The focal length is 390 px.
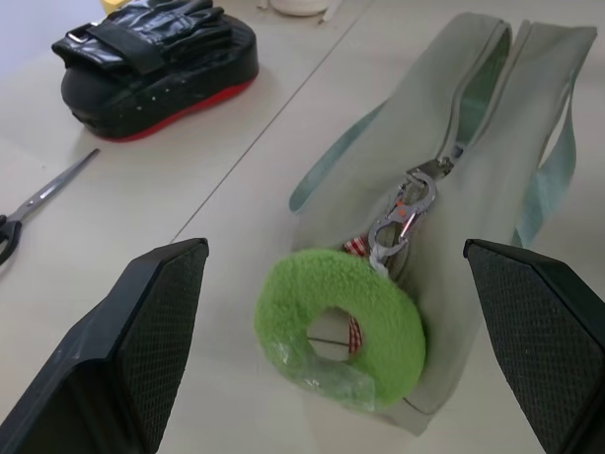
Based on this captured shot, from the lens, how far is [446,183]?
0.542 feet

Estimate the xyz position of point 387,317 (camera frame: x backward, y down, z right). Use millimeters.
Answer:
(-137, 32, 30)

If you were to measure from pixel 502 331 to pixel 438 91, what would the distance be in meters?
0.160

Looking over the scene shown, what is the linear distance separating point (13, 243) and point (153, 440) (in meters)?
0.346

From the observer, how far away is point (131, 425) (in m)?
0.063

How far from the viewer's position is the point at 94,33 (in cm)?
40.1

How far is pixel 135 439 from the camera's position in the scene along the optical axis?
64 millimetres

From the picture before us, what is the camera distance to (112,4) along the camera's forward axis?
54.8 cm

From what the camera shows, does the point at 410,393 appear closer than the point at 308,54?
Yes

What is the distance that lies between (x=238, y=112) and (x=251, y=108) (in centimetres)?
1.6

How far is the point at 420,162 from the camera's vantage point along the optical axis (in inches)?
7.02

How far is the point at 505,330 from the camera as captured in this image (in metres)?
0.083

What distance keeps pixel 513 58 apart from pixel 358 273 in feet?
0.576

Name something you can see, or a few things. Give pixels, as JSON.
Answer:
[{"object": "plush keychain", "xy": [341, 327]}]

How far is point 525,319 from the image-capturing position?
0.076 meters

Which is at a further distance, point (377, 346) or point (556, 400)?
point (377, 346)

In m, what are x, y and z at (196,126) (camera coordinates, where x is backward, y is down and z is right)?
(-0.428, -0.111, -0.116)

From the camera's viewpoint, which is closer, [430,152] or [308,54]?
[430,152]
